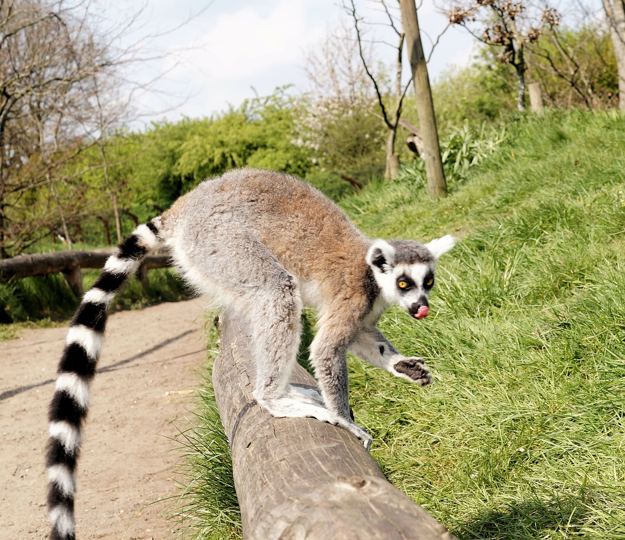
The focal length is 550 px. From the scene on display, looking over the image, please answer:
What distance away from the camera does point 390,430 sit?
415 centimetres

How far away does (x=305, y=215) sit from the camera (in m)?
3.78

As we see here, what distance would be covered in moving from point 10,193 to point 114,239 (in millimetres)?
8962

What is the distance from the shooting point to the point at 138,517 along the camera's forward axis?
4.27m

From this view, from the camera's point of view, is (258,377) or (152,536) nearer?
(258,377)

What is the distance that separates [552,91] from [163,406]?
1506cm

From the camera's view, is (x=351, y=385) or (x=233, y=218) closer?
(x=233, y=218)

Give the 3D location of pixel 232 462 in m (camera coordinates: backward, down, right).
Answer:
(-3.53, 1.23, -0.51)

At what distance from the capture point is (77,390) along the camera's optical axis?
2982mm

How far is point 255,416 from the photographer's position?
3.17m

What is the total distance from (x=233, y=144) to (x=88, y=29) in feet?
42.3

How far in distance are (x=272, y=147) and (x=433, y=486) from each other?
23.9 metres

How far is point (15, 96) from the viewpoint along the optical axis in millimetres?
11133

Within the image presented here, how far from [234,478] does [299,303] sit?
1.05 meters

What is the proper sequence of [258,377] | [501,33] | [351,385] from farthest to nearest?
[501,33]
[351,385]
[258,377]

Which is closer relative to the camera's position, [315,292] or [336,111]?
[315,292]

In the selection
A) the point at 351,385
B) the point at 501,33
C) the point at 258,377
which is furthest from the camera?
the point at 501,33

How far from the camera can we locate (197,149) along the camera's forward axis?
84.8 ft

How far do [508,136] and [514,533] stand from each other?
7.86 m

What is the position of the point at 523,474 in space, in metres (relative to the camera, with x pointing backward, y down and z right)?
(-3.25, 1.20, 1.24)

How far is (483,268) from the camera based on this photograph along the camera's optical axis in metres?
5.57

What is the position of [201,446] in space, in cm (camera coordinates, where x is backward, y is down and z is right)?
(-409, 131, -82)

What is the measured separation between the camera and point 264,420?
308 centimetres
